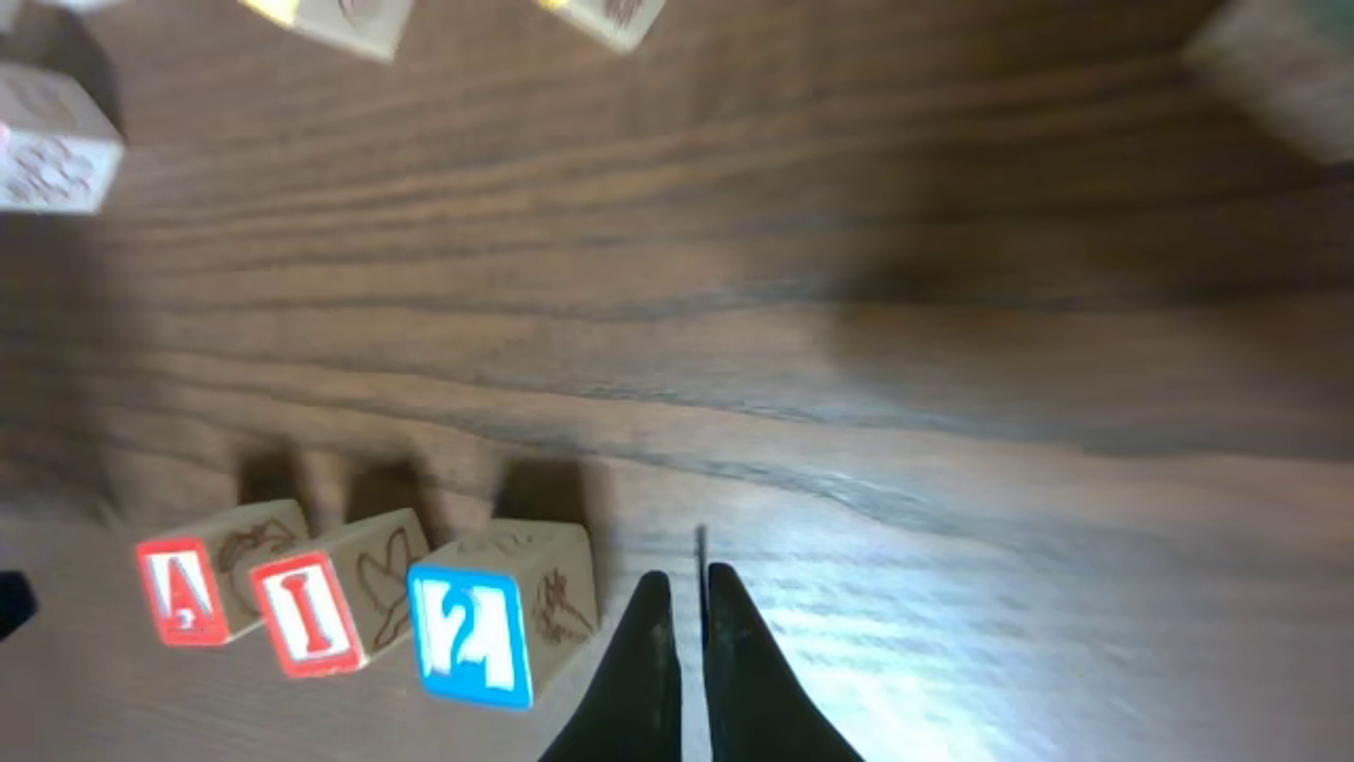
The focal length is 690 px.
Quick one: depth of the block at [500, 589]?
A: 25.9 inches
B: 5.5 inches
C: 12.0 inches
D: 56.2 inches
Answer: B
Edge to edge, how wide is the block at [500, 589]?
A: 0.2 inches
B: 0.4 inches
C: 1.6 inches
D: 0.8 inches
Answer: C
